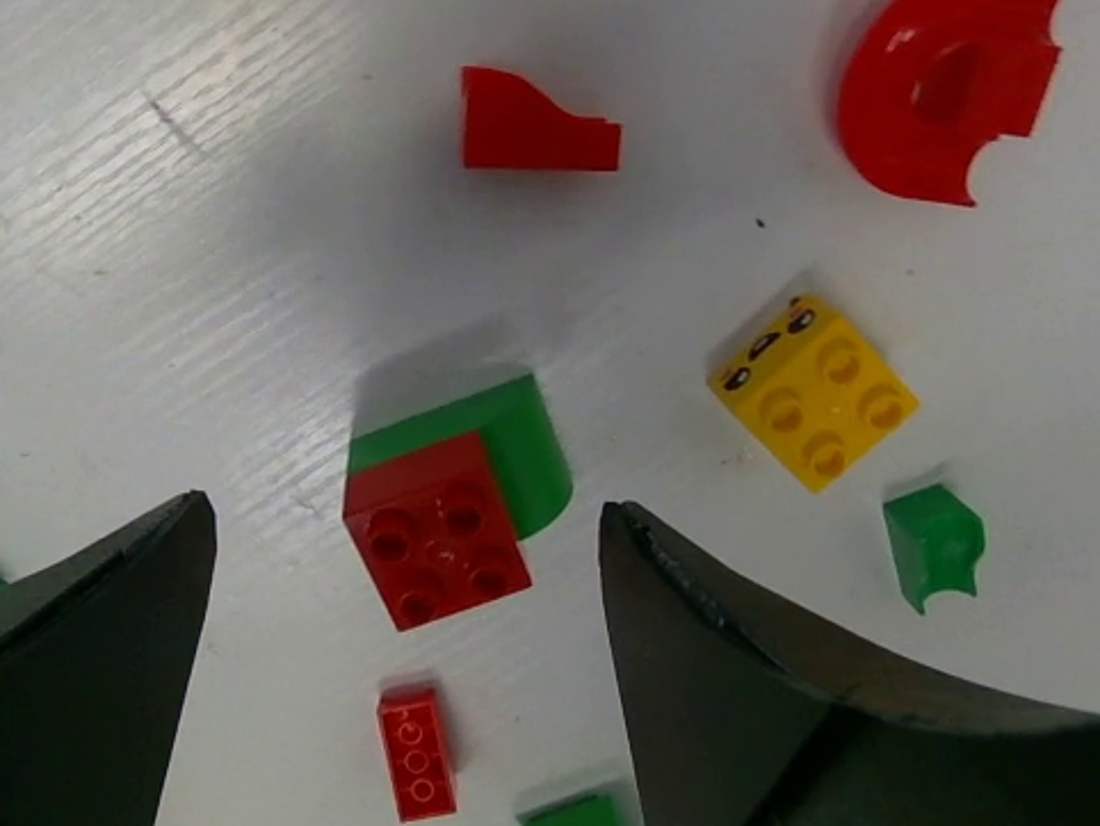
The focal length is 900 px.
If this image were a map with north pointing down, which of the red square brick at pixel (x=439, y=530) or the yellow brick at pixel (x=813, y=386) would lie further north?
the red square brick
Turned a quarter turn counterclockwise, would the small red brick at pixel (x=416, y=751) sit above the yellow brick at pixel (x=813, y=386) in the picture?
no
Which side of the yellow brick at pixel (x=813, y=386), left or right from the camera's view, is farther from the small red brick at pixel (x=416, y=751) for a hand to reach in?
right
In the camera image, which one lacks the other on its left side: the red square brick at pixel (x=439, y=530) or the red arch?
the red square brick
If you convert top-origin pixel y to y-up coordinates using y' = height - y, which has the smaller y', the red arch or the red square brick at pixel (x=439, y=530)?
the red square brick
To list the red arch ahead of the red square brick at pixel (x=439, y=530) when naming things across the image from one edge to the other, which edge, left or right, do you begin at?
right
